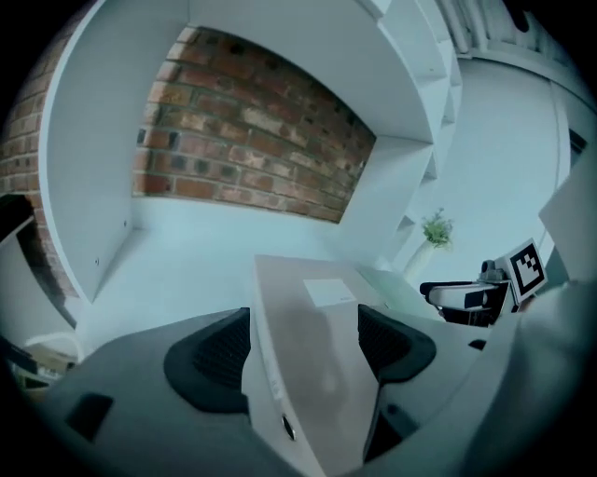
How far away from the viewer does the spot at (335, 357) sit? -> About 129mm.
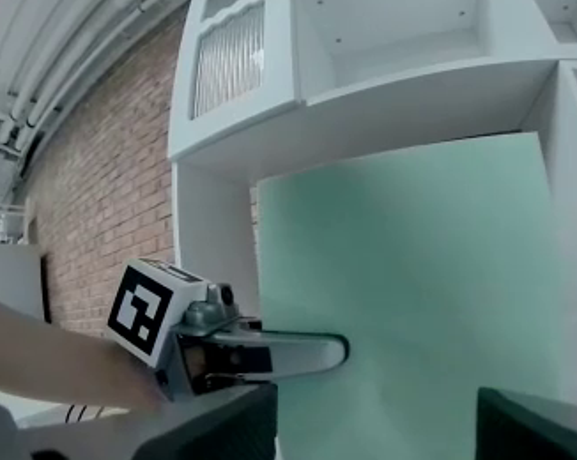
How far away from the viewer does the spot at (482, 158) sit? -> About 148mm.
